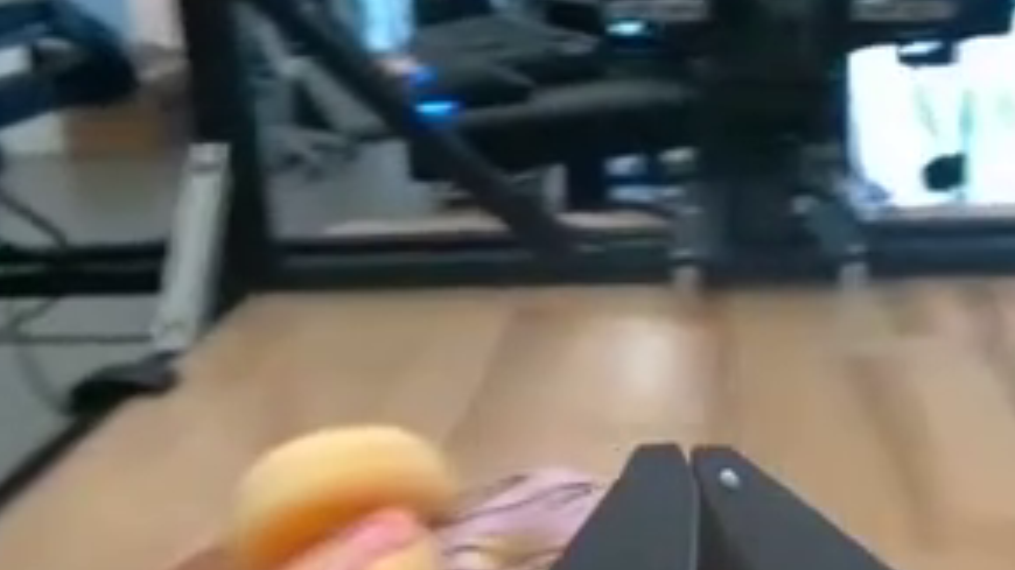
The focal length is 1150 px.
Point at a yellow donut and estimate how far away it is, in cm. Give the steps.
Location: (337, 473)
Endpoints: (231, 522), (441, 456)
Apparent size = sqrt((441 - 231)**2 + (522 - 456)**2) = 220 px
True size ~ 7.5 cm
Distance = focal length * true size / apparent size = 1150 * 7.5 / 220 = 39.2 cm
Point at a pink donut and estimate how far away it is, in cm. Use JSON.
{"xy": [516, 522], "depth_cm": 38.9}
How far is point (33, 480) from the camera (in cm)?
54.3
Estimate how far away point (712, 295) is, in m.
0.73
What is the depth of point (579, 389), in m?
0.60
